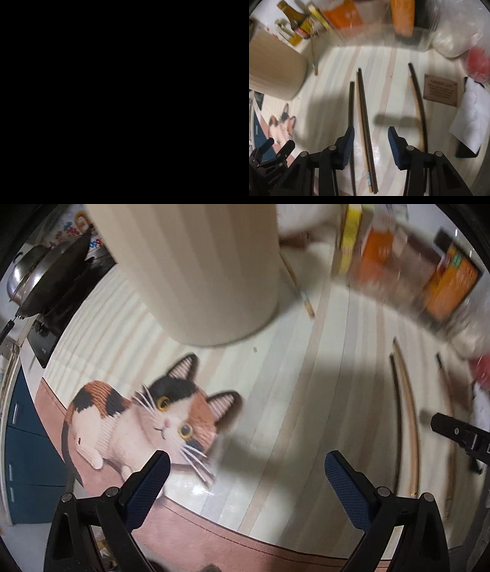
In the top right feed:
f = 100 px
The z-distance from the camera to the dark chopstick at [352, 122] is 0.177 m.
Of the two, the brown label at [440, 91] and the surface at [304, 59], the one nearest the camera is the brown label at [440, 91].
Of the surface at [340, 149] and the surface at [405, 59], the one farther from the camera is the surface at [405, 59].
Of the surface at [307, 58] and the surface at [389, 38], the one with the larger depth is the surface at [307, 58].
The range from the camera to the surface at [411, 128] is 0.150 m.
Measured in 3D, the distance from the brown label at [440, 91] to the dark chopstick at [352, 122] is 0.175 m.
